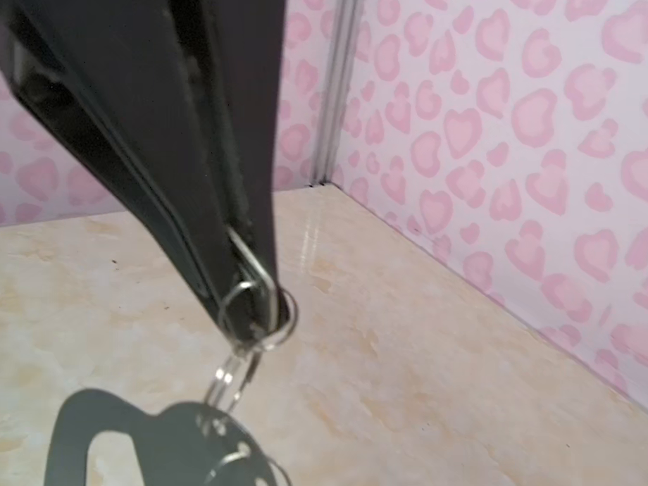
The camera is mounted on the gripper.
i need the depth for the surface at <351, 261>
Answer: 71.3 cm
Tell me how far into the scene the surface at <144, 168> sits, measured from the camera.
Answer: 9.1 cm
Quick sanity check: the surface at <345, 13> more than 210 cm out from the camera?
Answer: no
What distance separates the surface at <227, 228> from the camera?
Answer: 10.7 cm
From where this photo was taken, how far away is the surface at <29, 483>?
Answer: 36.4 cm
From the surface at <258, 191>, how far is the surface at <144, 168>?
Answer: 2.5 cm
